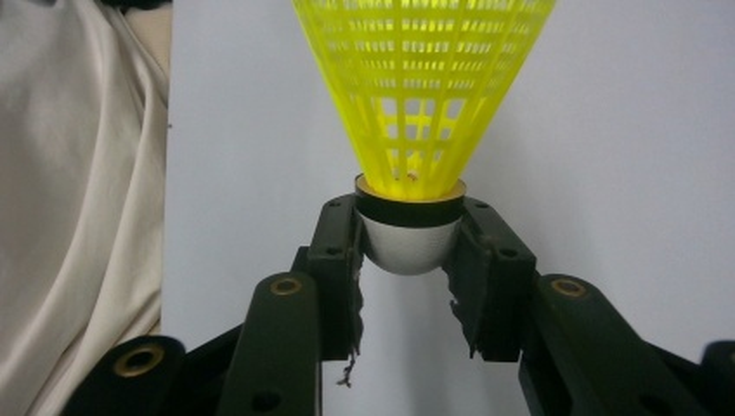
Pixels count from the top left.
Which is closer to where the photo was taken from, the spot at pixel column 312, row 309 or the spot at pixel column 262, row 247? The spot at pixel column 312, row 309
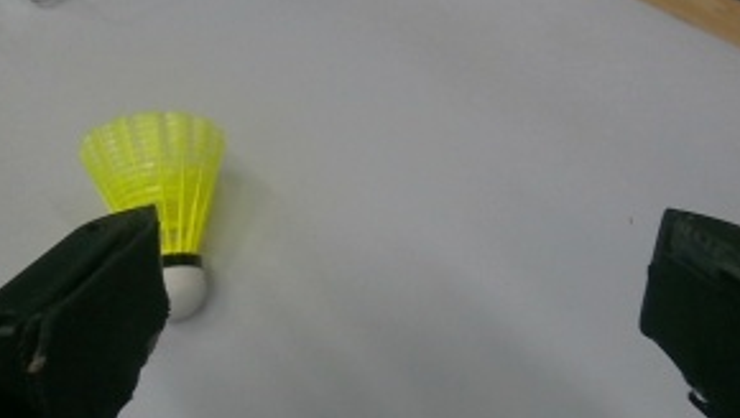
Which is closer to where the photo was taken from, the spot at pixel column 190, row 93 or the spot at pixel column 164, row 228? The spot at pixel column 164, row 228
